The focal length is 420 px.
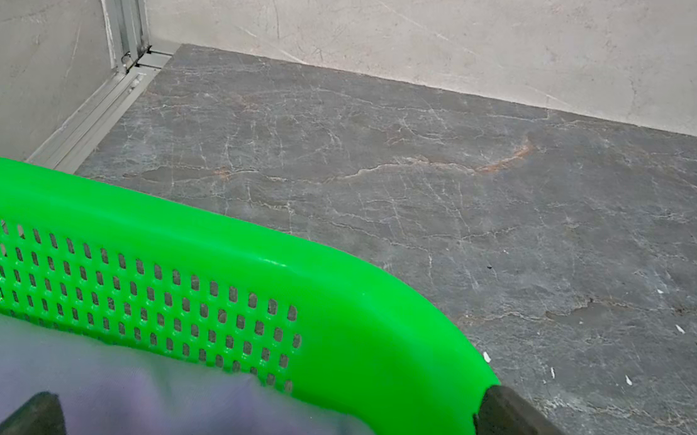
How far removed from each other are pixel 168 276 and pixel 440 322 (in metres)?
0.094

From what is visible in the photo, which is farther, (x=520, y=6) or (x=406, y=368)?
(x=520, y=6)

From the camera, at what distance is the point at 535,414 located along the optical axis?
0.094 m

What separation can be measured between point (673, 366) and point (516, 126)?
0.221m

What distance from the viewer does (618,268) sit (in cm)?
31.3

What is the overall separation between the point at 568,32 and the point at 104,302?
45.8cm

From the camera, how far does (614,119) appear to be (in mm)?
487

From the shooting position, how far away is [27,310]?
16.3 cm

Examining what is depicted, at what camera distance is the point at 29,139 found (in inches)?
12.60

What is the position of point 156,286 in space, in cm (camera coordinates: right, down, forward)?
(-7.3, 2.5, 15.2)

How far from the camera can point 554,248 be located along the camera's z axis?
0.313m

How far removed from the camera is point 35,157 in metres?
0.314

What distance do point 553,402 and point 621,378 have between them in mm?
45

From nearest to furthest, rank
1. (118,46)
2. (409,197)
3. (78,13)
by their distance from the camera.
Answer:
(409,197) < (78,13) < (118,46)

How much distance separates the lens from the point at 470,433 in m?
0.121

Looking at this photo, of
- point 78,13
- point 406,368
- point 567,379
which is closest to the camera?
point 406,368

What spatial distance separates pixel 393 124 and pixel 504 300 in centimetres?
17.0

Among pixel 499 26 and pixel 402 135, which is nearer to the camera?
pixel 402 135

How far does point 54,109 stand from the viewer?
0.343 m

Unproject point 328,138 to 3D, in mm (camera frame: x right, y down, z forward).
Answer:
(-20, -62, 352)

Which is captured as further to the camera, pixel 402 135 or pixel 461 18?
pixel 461 18

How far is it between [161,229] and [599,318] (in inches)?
10.04

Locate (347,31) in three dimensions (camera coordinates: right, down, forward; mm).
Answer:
(-4, -185, 442)
